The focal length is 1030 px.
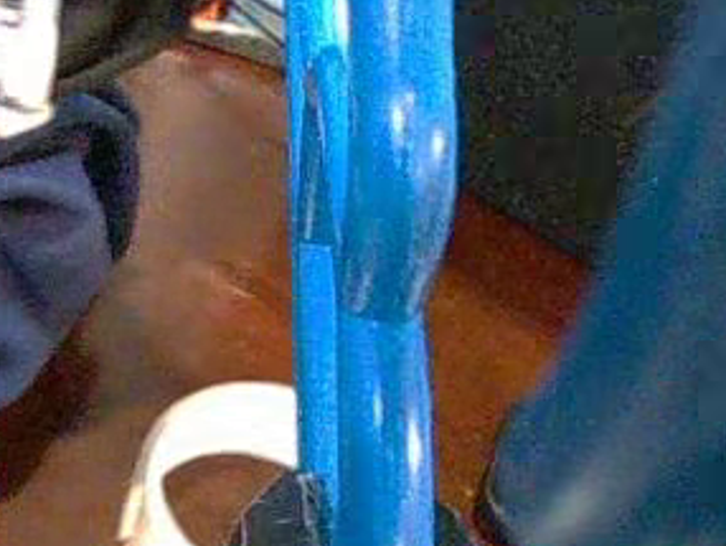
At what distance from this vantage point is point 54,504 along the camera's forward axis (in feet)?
0.88

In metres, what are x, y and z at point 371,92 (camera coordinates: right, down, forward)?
(0.000, -0.011, 0.065)

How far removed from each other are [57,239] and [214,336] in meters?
0.10

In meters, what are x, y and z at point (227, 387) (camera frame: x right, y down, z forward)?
(-0.042, 0.035, 0.311)

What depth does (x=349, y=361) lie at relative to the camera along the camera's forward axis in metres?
0.07

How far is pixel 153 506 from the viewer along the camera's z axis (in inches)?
10.24

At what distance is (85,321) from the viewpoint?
0.33 metres

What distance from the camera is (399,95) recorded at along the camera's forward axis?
64 millimetres

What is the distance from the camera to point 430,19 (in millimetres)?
66

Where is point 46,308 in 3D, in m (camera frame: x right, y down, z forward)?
(-0.084, 0.009, 0.266)

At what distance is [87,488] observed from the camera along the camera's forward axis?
0.28 metres

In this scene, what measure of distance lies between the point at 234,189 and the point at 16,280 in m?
0.17

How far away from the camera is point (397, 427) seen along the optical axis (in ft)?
0.21

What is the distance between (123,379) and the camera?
1.033 ft
